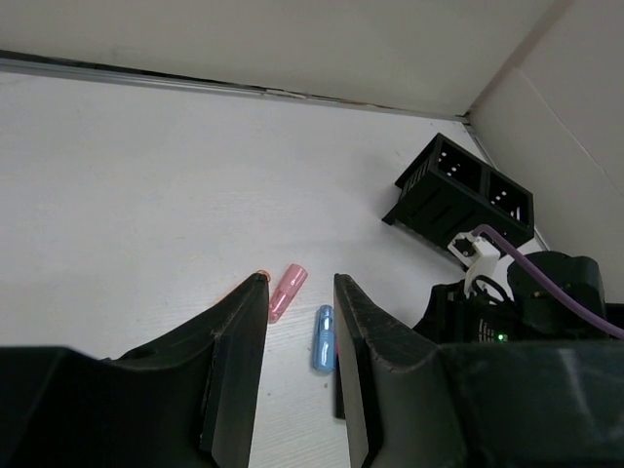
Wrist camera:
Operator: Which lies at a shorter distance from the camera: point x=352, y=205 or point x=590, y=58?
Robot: Point x=352, y=205.
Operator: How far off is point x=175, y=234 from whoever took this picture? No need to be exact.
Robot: 47 centimeters.
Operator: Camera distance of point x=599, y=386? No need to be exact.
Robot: 3 centimeters.
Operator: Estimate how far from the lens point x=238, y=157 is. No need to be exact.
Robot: 59 centimeters.
